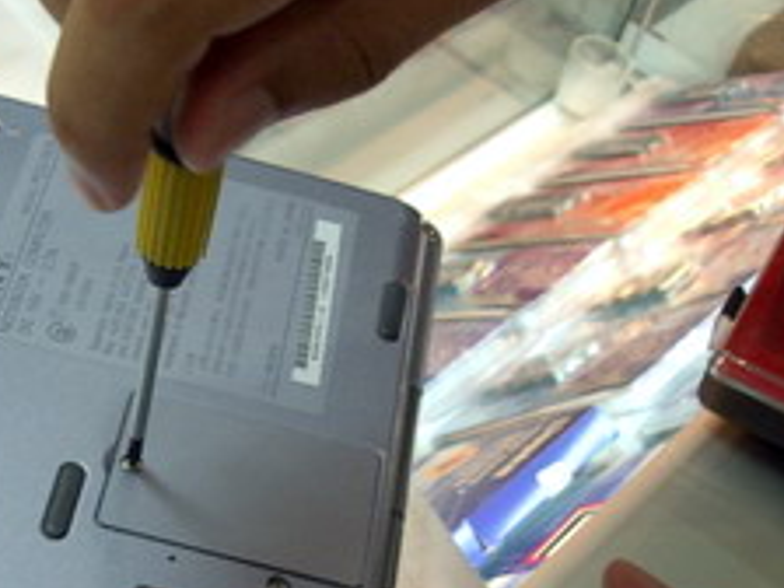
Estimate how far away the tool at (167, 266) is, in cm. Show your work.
Edge pixels: (186, 164), (122, 462)
Actual span parallel to the image plane ≈ 6.2 cm
Apparent span = sqrt((186 - 122)^2 + (462 - 164)^2) = 305 px
Focal length ≈ 1770 px
Distance from the camera = focal length * actual span / apparent span = 1770 * 6.2 / 305 = 36.0 cm
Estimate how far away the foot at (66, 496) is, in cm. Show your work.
Edge pixels: (75, 462), (49, 540)
Actual span parallel to the image plane ≈ 1.9 cm
Apparent span = sqrt((75 - 49)^2 + (540 - 462)^2) = 82 px
Distance from the camera = focal length * actual span / apparent span = 1770 * 1.9 / 82 = 41.0 cm
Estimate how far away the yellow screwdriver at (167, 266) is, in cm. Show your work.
Edge pixels: (186, 164), (122, 462)
Actual span parallel to the image plane ≈ 6.2 cm
Apparent span = sqrt((186 - 122)^2 + (462 - 164)^2) = 305 px
Distance from the camera = focal length * actual span / apparent span = 1770 * 6.2 / 305 = 36.0 cm
